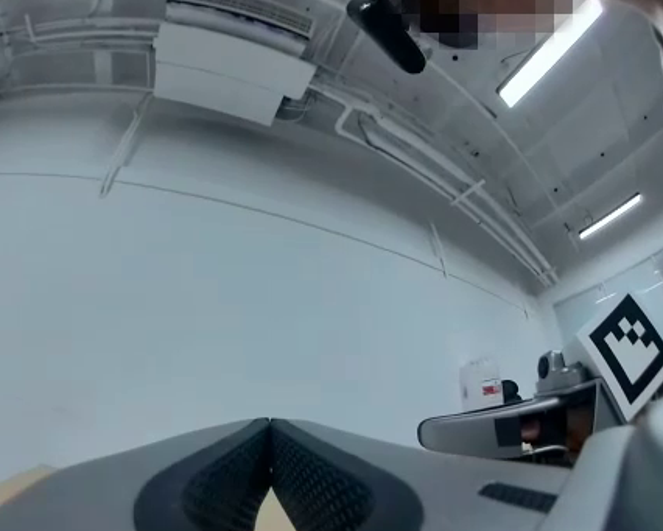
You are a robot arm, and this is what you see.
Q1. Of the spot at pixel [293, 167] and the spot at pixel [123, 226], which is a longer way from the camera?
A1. spot at pixel [293, 167]

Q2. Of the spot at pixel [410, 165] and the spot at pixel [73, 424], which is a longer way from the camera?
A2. spot at pixel [410, 165]

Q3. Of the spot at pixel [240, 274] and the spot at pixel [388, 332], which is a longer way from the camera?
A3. spot at pixel [388, 332]

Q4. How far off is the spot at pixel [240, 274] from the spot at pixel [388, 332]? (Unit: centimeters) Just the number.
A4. 97.3

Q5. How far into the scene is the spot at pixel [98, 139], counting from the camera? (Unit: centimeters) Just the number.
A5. 102.3

